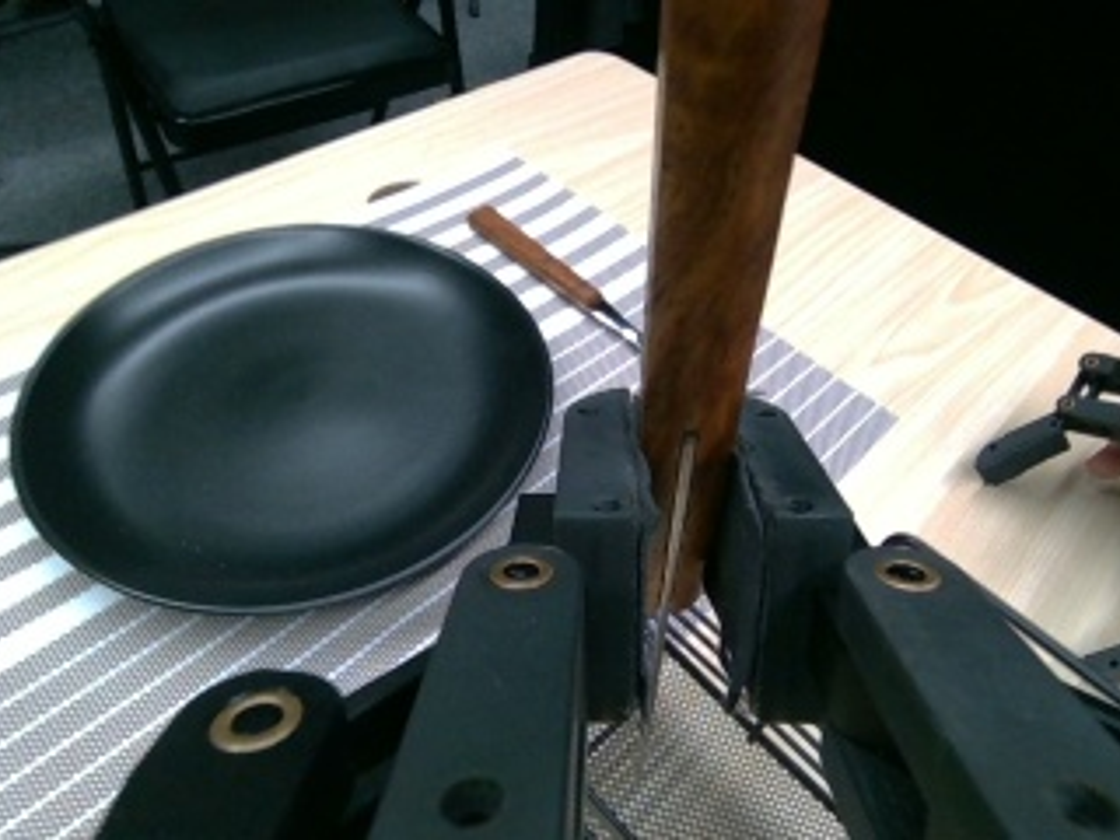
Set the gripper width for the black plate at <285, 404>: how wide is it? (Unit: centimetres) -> 20.5 cm.
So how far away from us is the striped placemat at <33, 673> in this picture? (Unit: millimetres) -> 256 mm.
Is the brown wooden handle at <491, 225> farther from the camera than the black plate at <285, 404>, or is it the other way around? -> The brown wooden handle.
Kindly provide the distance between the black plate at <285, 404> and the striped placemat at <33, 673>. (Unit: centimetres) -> 13.2 cm.
